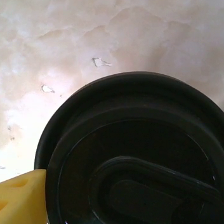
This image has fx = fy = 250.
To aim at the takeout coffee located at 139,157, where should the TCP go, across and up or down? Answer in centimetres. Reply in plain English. Shift 0.1 cm to the left and 1.2 cm up.
